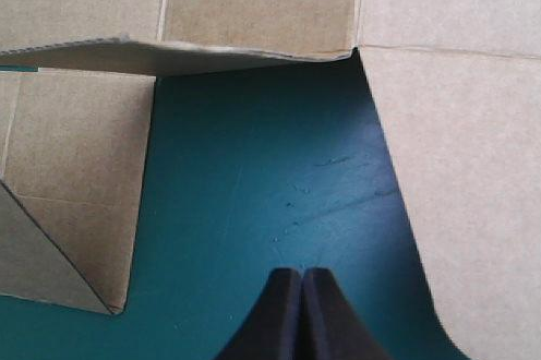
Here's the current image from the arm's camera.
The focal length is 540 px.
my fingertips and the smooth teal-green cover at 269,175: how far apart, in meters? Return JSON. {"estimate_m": 0.118}
